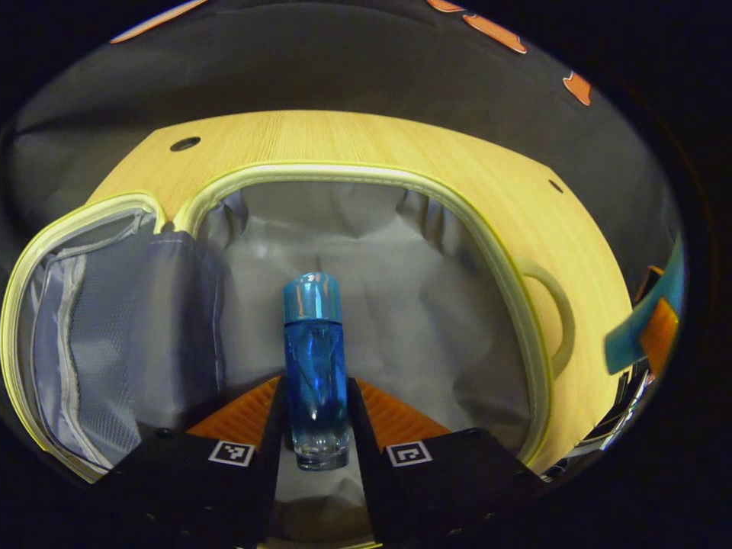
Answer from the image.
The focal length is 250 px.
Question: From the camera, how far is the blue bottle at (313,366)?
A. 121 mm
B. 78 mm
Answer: A

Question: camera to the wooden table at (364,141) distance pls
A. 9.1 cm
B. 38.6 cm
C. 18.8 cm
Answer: B

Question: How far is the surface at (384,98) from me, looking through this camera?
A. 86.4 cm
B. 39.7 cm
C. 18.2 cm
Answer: B

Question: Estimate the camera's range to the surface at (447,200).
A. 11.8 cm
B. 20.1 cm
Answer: B

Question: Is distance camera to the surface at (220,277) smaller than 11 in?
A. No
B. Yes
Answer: B

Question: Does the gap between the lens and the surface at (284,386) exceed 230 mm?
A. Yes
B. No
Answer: B

